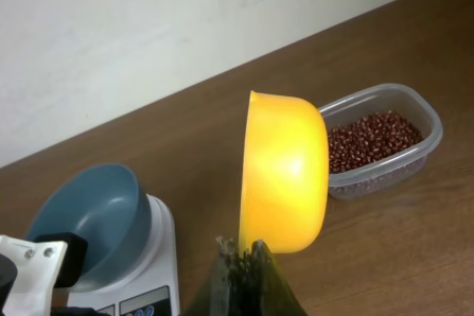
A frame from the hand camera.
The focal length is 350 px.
Looking at the picture, what's the actual width of the yellow scoop?
=> 29 millimetres.
Looking at this photo, what's the depth of the yellow scoop?
=> 108 millimetres.
Compute the real length of the yellow scoop.
=> 53 millimetres.
